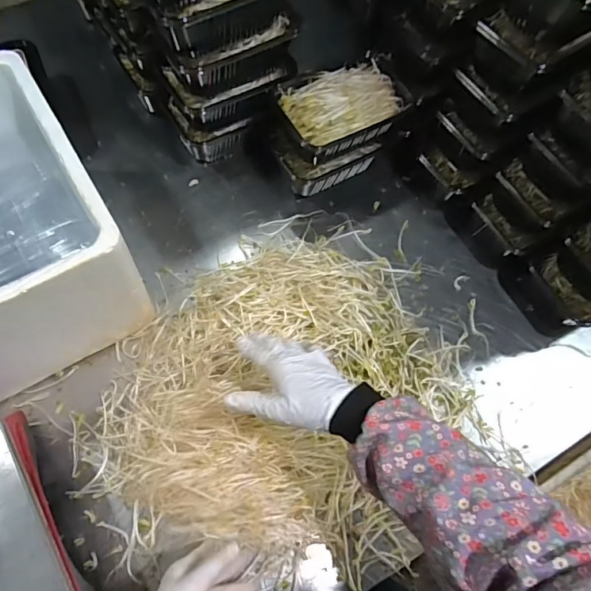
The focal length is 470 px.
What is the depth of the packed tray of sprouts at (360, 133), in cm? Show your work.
Edges: (283, 130), (398, 79)
True span ≈ 17.9 cm
Span in the image = √((398 - 283)² + (130 - 79)²) = 126 px
Distance from the camera = focal length · true span / span in the image = 470 · 17.9 / 126 = 66.8 cm
